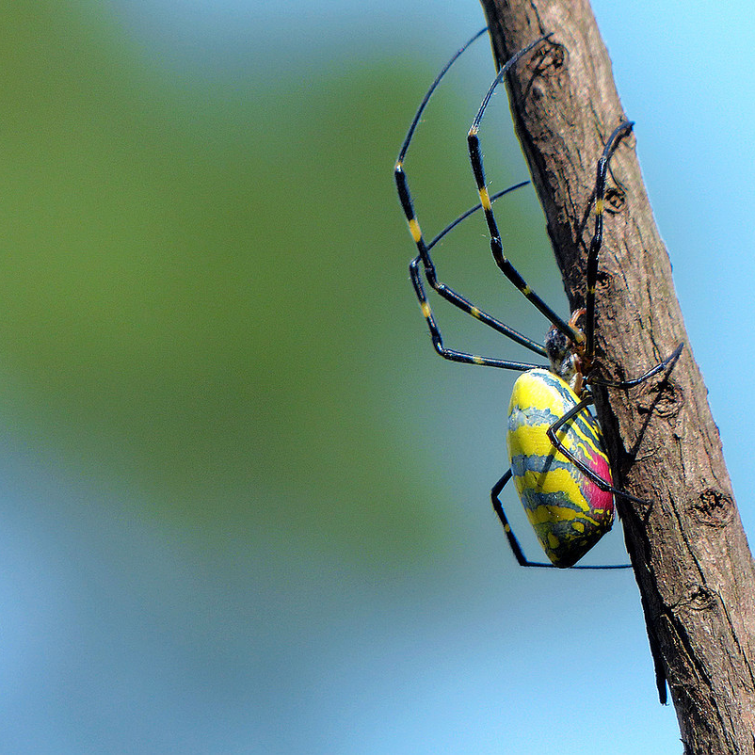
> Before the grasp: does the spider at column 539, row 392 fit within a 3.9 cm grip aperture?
yes
